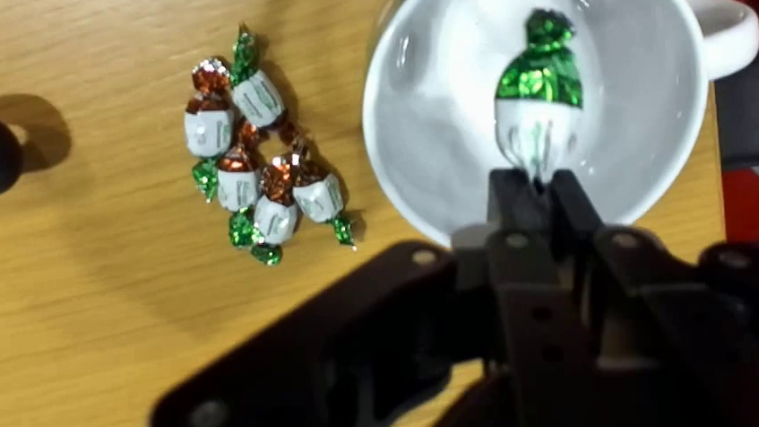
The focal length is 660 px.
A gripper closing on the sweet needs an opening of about 2.4cm.
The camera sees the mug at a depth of 27.1cm.
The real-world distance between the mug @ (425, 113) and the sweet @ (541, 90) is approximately 10.1cm.
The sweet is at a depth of 17.5cm.
